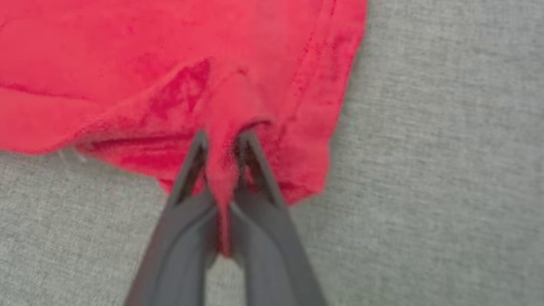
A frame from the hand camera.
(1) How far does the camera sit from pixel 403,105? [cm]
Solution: 15.7 centimetres, roughly.
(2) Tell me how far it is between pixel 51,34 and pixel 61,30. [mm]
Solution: About 4 millimetres, straight-line.
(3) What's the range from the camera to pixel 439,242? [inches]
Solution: The depth is 5.7 inches.
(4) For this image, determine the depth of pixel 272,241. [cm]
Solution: It's 7.6 centimetres away.
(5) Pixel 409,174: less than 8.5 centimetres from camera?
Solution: no
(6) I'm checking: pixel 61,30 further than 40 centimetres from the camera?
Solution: no
